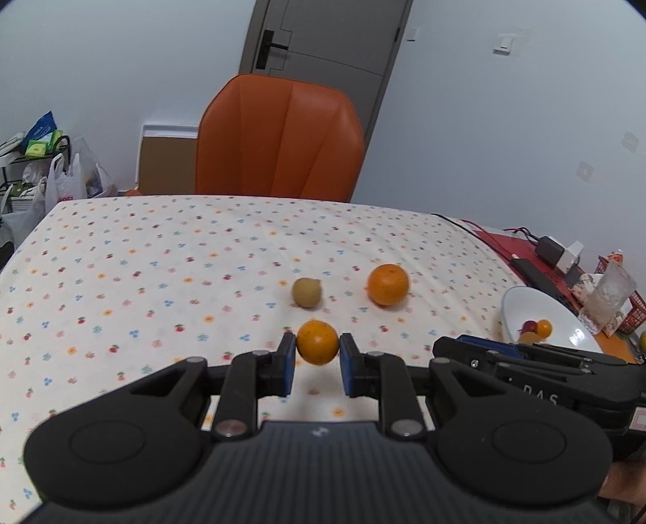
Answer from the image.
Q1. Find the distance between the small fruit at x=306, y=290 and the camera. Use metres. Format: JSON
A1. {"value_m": 0.264}

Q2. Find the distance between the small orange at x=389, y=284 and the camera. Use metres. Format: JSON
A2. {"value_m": 0.282}

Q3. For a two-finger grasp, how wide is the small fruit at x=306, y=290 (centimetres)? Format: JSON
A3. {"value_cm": 2.7}

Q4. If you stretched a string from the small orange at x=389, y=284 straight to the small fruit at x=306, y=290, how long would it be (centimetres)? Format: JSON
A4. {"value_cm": 8.0}

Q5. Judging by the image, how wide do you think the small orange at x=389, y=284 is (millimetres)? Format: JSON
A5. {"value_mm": 42}

